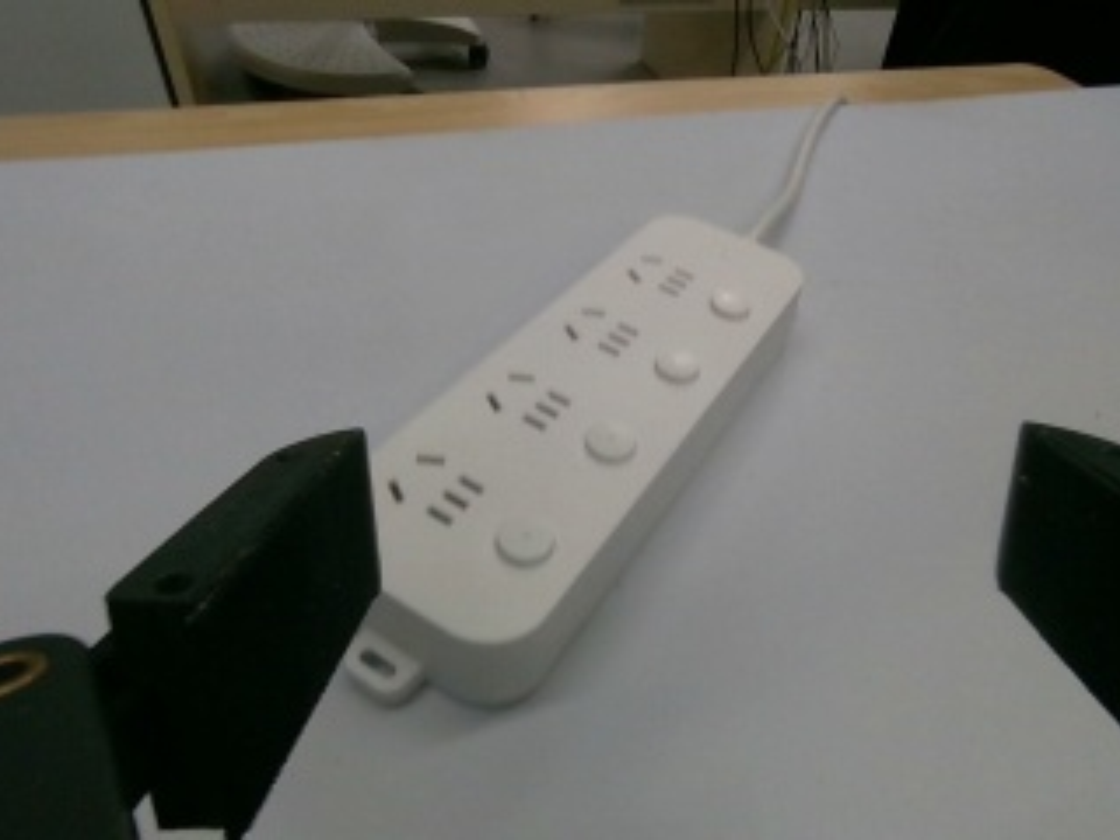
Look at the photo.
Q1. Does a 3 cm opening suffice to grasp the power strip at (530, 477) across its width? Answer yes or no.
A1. no

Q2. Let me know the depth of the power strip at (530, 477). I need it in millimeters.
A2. around 207 mm

